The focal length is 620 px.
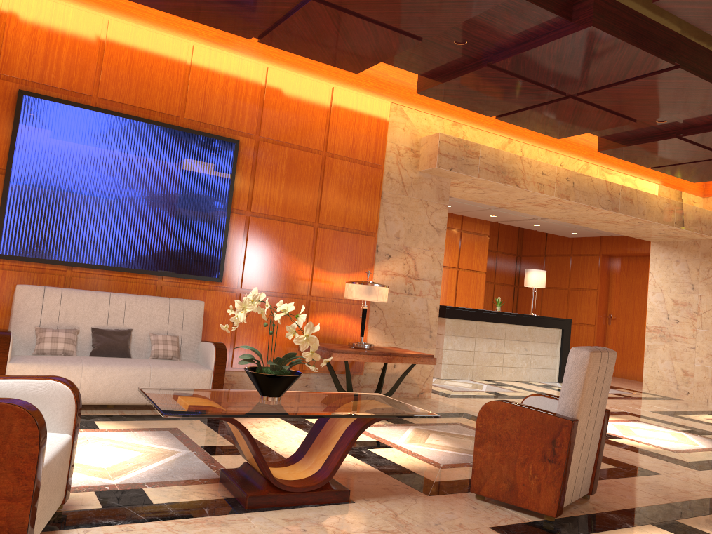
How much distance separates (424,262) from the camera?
25.0ft

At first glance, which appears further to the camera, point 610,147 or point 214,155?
point 610,147

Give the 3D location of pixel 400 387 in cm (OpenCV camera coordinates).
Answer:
(54, 143, 747)

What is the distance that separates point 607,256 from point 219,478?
41.0 ft

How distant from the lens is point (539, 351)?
10958mm

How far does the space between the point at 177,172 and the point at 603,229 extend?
7.59m

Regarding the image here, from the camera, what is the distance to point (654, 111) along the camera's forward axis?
6.18 meters

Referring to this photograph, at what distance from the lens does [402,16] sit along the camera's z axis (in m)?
4.68

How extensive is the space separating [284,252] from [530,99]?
2.98 metres

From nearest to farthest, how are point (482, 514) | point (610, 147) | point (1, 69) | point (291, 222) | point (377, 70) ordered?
1. point (482, 514)
2. point (1, 69)
3. point (291, 222)
4. point (377, 70)
5. point (610, 147)

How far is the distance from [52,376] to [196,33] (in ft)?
14.1

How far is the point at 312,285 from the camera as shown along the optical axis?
22.3 ft

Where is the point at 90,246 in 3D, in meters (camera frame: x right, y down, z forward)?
(-2.38, -0.18, 5.57)

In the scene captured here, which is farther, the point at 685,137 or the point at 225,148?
the point at 685,137

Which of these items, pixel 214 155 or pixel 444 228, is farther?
pixel 444 228

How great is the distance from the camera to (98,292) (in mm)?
5441

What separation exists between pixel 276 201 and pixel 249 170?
43 centimetres

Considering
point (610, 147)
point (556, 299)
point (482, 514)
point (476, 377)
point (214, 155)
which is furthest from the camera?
point (556, 299)

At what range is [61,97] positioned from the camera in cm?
547

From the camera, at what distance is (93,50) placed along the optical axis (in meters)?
5.60

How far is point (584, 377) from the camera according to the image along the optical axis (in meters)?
3.48

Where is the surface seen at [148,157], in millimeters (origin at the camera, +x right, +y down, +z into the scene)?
(-1956, -1032, 5821)

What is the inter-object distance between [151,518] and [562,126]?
5.91 metres
